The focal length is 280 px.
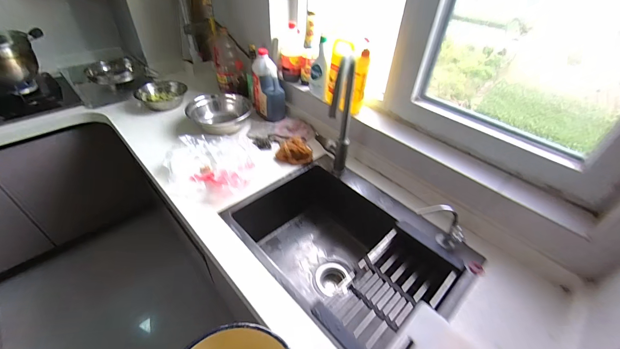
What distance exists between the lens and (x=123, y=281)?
150.2 centimetres

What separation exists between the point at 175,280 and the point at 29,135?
98.6 cm

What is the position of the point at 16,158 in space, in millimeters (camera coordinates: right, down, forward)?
(-1248, -70, 1184)

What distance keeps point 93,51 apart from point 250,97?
1.24m

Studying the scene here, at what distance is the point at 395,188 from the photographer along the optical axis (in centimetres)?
94.8

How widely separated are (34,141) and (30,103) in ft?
0.55

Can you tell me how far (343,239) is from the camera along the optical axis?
3.407 ft

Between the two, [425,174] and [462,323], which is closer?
[462,323]

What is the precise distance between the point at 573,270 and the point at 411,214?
37.5cm

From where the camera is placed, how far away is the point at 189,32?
1477mm

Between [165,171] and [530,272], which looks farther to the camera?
[165,171]

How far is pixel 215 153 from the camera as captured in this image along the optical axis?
0.98m

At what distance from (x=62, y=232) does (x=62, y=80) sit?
0.76 metres

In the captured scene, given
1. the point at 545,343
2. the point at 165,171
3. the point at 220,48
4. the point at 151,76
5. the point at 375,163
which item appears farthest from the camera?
the point at 151,76

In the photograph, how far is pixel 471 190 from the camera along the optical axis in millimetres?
791

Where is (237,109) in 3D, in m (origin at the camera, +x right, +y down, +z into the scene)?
(-0.301, -0.271, 1.161)

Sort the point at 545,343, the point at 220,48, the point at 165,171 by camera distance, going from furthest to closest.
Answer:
the point at 220,48, the point at 165,171, the point at 545,343

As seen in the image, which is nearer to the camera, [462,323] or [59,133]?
[462,323]

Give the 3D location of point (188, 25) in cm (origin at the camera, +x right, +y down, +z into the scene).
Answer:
(-63.6, -77.8, 145.8)

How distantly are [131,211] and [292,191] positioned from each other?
1.16 meters

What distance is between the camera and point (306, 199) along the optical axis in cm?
108.6

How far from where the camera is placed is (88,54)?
5.629 feet

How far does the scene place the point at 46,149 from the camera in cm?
126.0
